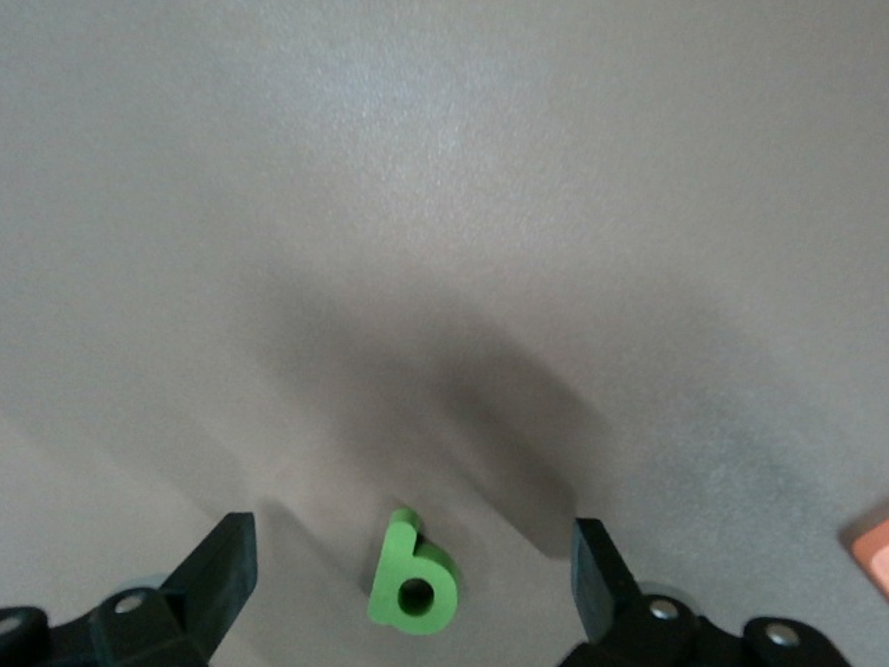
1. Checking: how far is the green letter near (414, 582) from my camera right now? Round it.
16 cm
